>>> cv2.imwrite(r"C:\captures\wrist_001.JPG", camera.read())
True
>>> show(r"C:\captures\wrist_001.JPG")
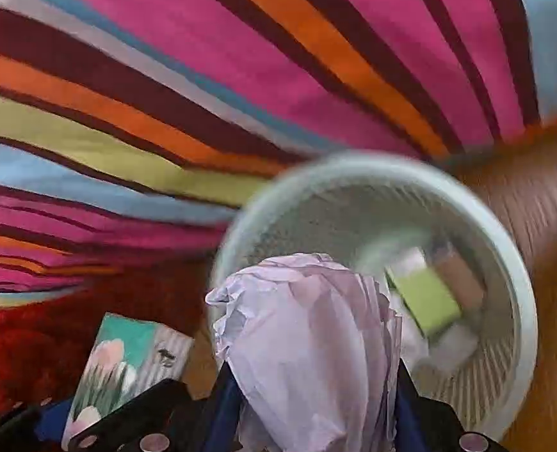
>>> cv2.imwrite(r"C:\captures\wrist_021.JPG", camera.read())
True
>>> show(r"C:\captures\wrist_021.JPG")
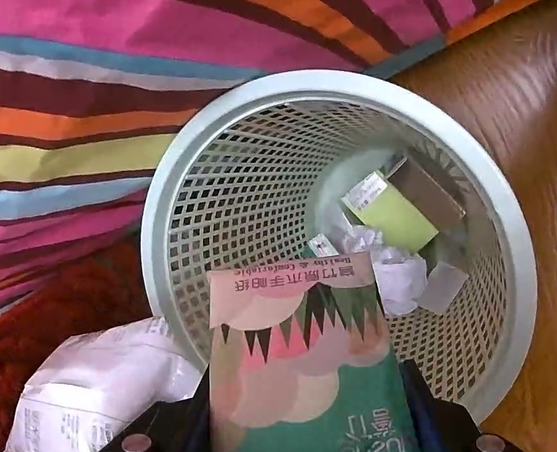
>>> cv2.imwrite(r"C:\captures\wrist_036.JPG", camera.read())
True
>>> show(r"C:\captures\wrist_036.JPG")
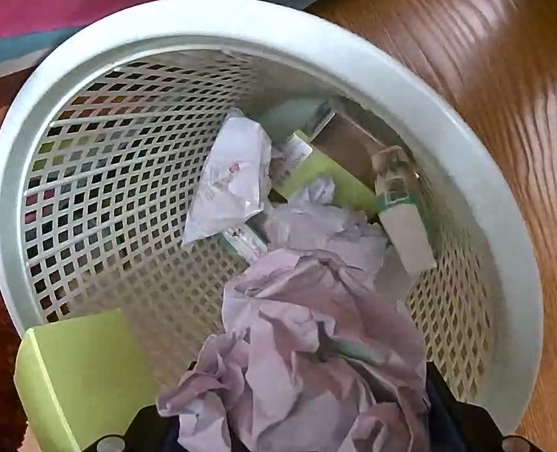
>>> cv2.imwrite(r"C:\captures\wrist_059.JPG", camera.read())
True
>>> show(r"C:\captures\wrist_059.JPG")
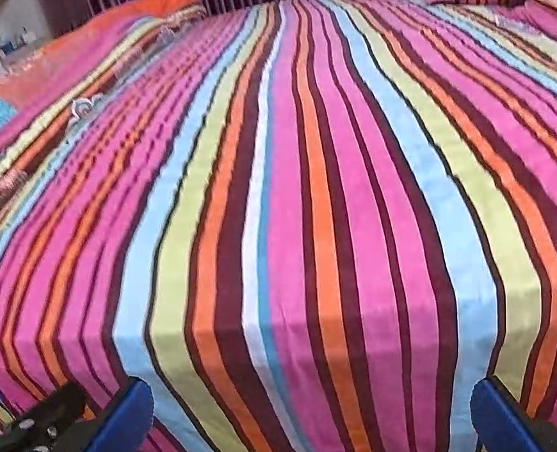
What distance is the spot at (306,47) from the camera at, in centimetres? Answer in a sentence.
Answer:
Measured from the camera, the spot at (306,47) is 74.8 cm away.
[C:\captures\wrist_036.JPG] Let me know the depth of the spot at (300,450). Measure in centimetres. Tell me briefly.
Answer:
The spot at (300,450) sits 7.8 cm from the camera.
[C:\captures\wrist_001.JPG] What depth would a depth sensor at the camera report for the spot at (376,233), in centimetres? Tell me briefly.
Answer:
The scene depth at the spot at (376,233) is 42.1 cm.
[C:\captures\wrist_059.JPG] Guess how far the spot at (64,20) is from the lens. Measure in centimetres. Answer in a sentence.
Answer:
Seen from the camera, the spot at (64,20) lies at a depth of 257.9 cm.
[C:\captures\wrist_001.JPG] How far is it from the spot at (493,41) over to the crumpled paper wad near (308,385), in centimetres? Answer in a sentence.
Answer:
Between the spot at (493,41) and the crumpled paper wad near (308,385), the distance is 17.1 cm.
